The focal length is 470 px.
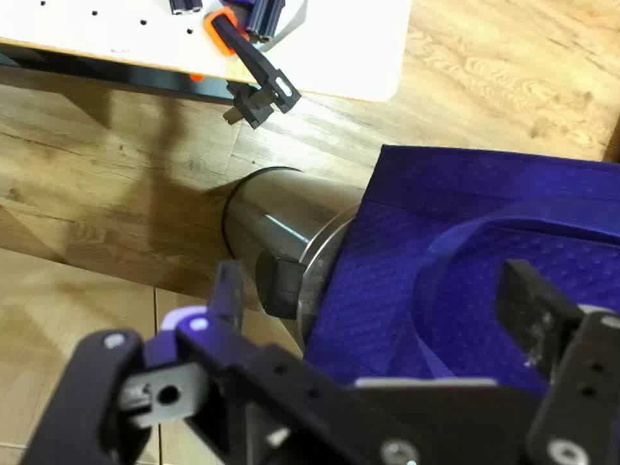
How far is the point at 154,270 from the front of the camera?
117.4 cm

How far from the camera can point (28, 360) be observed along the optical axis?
58.7cm

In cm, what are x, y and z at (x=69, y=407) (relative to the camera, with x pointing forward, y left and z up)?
(8.5, 4.4, -3.2)

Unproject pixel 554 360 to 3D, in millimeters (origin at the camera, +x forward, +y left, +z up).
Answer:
(133, -66, -35)

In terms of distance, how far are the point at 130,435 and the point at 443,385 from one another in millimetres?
70

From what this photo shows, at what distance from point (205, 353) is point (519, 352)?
349 mm

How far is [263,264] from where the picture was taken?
2.207 feet

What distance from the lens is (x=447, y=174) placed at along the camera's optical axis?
51.3cm

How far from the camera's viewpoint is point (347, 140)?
1.297 metres

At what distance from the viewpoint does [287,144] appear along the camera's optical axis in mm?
1238

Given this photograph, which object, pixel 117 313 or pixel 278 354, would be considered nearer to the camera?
pixel 278 354

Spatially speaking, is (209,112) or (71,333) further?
(209,112)

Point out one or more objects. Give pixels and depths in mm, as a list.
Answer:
- blue bag (462,310): 446 mm
- metal trash can (288,201): 848 mm

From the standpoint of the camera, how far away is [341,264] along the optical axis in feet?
1.938

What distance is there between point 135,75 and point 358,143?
1.974 feet

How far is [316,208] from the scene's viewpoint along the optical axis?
2.397 ft

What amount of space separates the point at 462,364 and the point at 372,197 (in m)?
0.241

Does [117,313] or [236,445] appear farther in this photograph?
[117,313]
